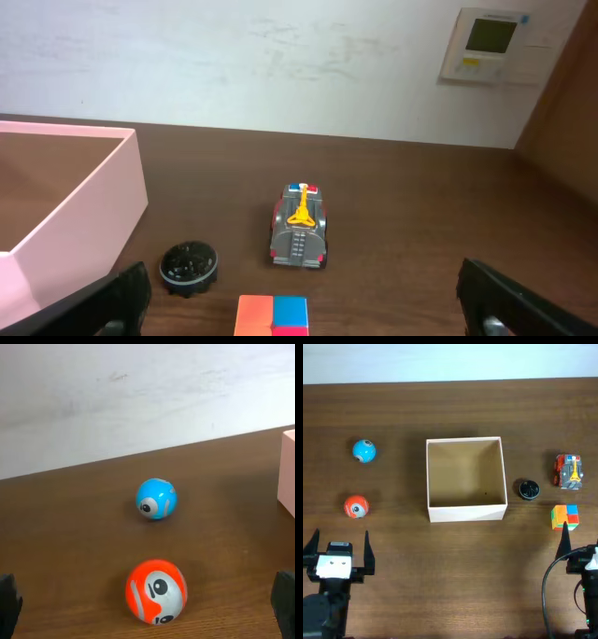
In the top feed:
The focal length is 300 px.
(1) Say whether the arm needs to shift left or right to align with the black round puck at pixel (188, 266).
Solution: left
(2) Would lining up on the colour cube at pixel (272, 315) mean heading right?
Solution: no
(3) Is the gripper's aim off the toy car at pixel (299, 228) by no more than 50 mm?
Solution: no
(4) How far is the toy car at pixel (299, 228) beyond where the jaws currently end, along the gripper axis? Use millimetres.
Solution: approx. 146 mm
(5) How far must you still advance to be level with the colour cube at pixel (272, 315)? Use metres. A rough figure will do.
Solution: approx. 0.08 m
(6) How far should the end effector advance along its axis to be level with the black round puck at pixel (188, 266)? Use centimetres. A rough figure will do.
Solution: approx. 14 cm
